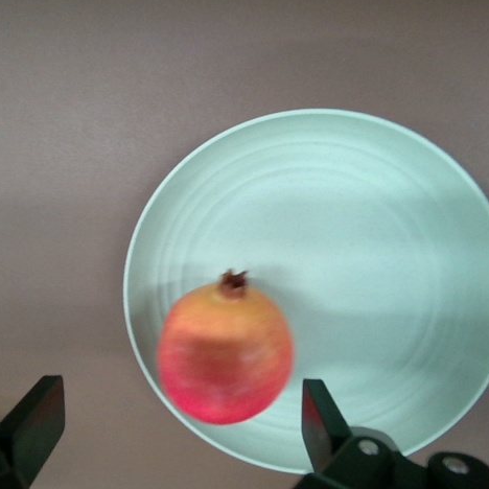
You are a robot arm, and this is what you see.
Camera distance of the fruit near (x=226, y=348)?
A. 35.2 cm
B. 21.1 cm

B.

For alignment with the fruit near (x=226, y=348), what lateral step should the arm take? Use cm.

1.8 cm right

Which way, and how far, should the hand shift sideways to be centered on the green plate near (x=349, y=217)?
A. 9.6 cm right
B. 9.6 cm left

A.

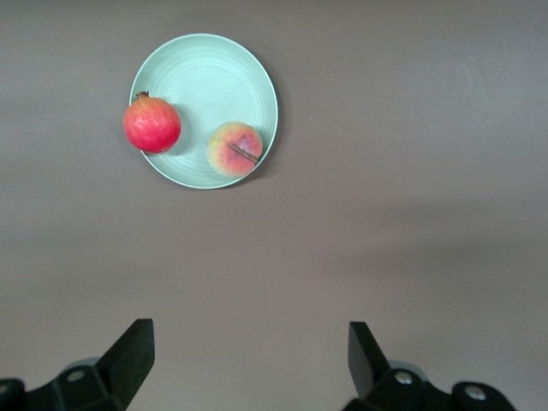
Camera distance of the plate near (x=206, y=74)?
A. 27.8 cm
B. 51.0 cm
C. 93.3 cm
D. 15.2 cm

B.

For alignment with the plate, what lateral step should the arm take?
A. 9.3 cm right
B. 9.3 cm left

B.

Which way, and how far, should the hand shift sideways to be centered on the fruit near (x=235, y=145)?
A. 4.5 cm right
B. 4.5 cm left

B.

